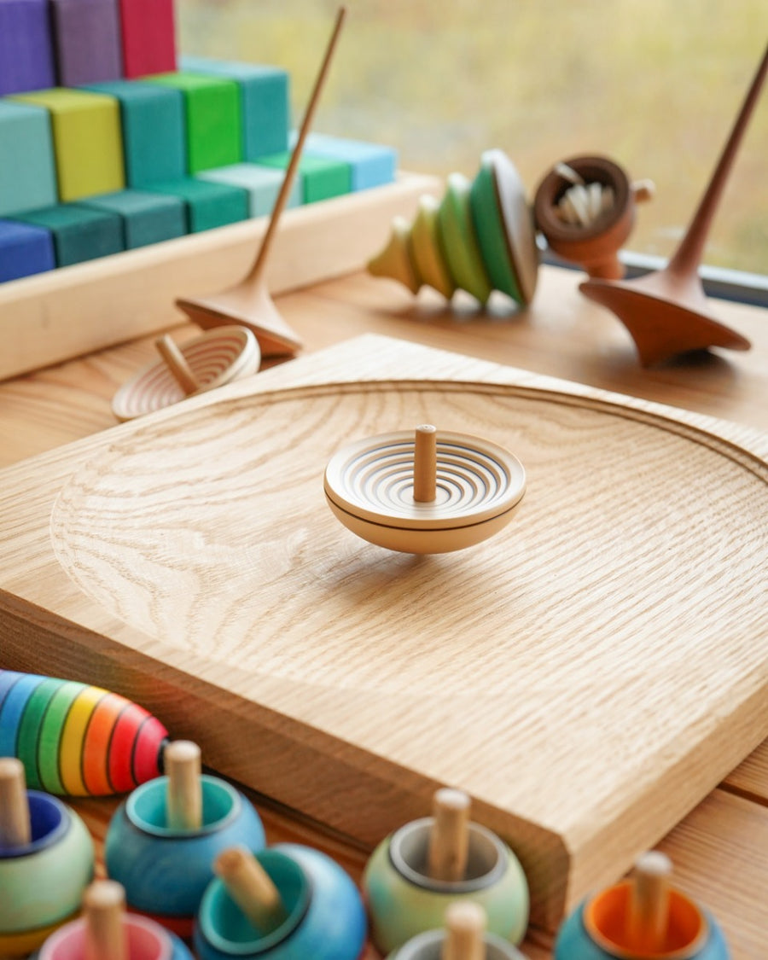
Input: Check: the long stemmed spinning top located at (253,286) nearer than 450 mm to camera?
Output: no
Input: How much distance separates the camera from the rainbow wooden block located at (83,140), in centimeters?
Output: 74.1 cm
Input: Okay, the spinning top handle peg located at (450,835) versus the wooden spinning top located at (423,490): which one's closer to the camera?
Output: the spinning top handle peg
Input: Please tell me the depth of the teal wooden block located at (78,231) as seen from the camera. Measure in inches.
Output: 28.3 in
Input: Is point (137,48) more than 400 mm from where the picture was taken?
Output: yes
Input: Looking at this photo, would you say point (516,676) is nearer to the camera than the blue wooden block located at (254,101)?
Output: yes
